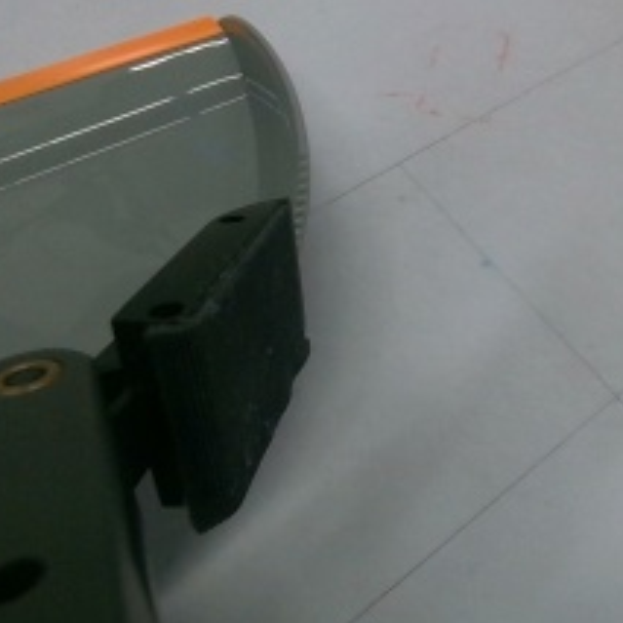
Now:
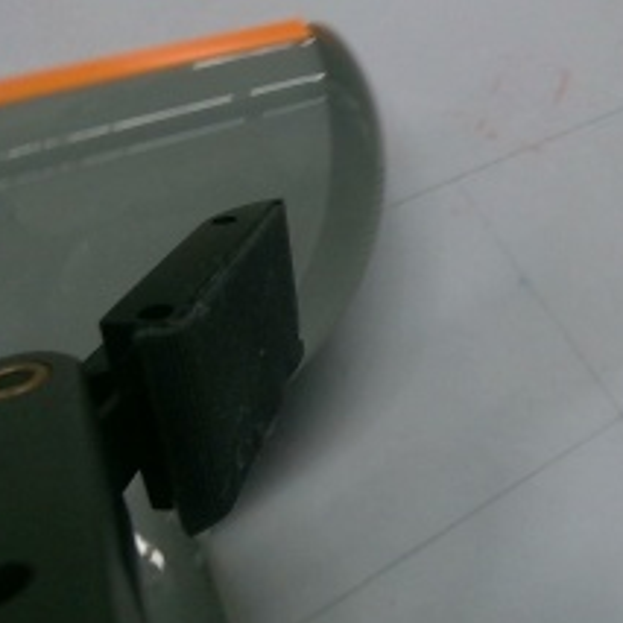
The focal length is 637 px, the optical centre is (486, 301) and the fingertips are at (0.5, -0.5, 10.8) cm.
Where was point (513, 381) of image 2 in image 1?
[489, 374]
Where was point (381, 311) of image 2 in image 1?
[332, 316]
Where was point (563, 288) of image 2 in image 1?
[532, 265]
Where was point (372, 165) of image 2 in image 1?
[298, 162]
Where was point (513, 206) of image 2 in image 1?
[466, 184]
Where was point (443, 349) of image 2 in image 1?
[406, 349]
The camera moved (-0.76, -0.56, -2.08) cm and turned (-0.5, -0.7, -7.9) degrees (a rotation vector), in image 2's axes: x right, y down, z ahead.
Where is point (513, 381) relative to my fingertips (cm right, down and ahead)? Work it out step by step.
Same point in image 1: (489, 374)
Lens distortion: small
Corrected for the turn = (489, 374) rotated by (0.5, 0.7, 7.9) degrees = (487, 369)
Parallax in x = 487 - 513 = -26 px
Pixels from centre = 487 - 486 = 1 px
Depth = (focal length * move right - pixels from centre * move ahead) / parallax = (637 * (-0.76) - 1 * (-2.08)) / (-26) = (-484.12 - (-2.08)) / (-26) = -482.04 / (-26) = 18.5 cm
Right of the camera = (x - centre x) * depth / focal length = (513 - 486) * 18.5 / 637 = 0.8 cm
Down from the camera = (y - centre y) * depth / focal length = (381 - 301) * 18.5 / 637 = 2.3 cm
Offset = (right, down, depth) - fingertips = (0.8, 2.3, 18.5) - (0.5, -0.5, 10.8) = (0.3, 2.8, 7.7) cm
Between the fingers? no
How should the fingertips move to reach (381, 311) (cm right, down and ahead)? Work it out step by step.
Same point in image 1: (332, 316)
Lens distortion: small
Corrected for the turn = (332, 316) rotated by (0.5, 0.7, 7.9) degrees = (340, 290)
Parallax in x = 340 - 381 = -41 px
Pixels from centre = 340 - 486 = -146 px
Depth = (focal length * move right - pixels from centre * move ahead) / parallax = (637 * (-0.76) - (-146) * (-2.08)) / (-41) = (-484.12 - 303.68) / (-41) = -787.8 / (-41) = 19.2 cm
Right of the camera = (x - centre x) * depth / focal length = (381 - 486) * 19.2 / 637 = -3.2 cm
Down from the camera = (y - centre y) * depth / focal length = (311 - 301) * 19.2 / 637 = 0.3 cm
Offset = (right, down, depth) - fingertips = (-3.2, 0.3, 19.2) - (0.5, -0.5, 10.8) = (-3.7, 0.8, 8.4) cm
Between the fingers? no
